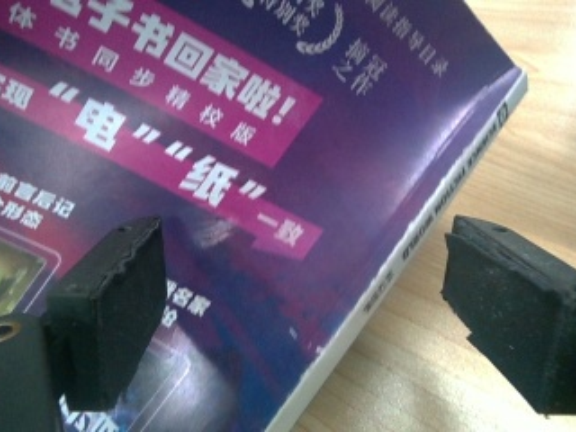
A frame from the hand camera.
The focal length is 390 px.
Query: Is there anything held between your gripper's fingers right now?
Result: No, my gripper's fingers are open and not holding anything.
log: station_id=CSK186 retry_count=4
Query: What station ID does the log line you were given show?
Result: The station ID in the log line is CSK186.
Query: Tell me the distance between the purple cover at (188,180) and pixel (35,99).
Result: Looks like 4.2 cm.
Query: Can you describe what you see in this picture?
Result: A book or magazine with a purple cover, pink bands and white Chinese text lies on a light wood-grain surface, with two dark gripper fingers spread apart in front of it.
